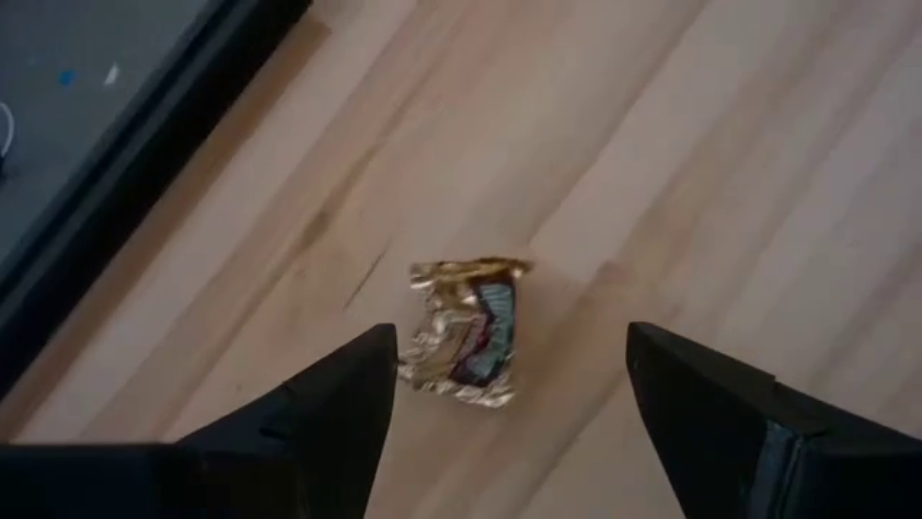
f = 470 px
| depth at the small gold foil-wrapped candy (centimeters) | 13 |
